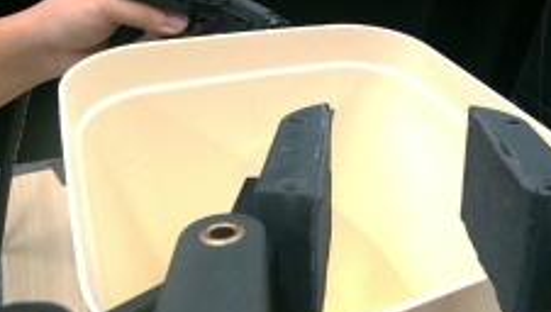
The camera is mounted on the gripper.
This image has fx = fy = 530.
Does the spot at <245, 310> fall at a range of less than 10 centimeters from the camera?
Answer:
yes
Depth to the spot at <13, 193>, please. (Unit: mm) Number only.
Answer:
622
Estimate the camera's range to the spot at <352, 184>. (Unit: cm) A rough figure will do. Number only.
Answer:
31
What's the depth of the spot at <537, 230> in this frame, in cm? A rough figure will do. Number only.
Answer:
7
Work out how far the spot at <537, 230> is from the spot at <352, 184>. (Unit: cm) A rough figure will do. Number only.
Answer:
24
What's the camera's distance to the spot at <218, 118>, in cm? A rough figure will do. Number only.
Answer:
27
